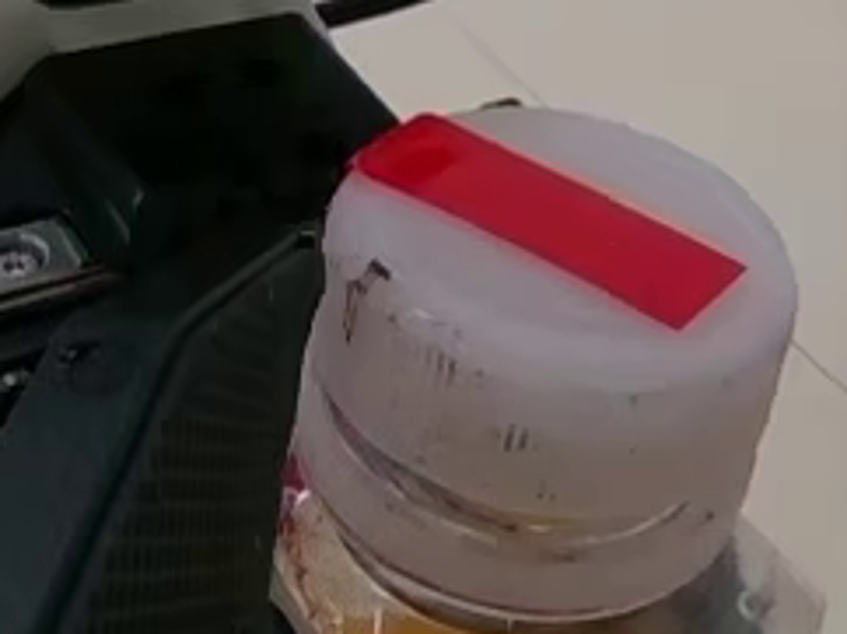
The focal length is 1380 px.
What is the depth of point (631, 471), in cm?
11.1
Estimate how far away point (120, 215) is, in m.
0.147
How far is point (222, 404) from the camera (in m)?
0.082
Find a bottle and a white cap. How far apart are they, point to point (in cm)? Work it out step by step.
Bottle: at (526, 579), depth ≈ 11.5 cm
White cap: at (533, 446), depth ≈ 10.9 cm
Difference across the image ≈ 1.3 cm
Depth difference = 11.5 - 10.9 = 0.6 cm
Total distance = √(difference across the image² + depth difference²) = √(1.3² + 0.6²) = 1.4 cm
